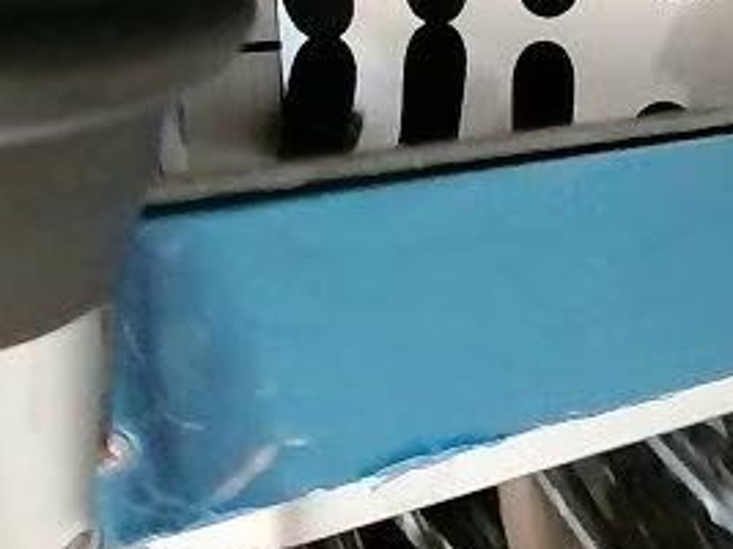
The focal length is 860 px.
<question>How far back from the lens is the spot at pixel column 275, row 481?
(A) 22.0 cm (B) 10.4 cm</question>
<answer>B</answer>
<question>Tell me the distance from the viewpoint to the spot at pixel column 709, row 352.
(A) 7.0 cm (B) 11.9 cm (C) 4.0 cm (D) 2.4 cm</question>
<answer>B</answer>
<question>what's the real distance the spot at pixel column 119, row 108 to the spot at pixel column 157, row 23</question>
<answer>0.7 cm</answer>
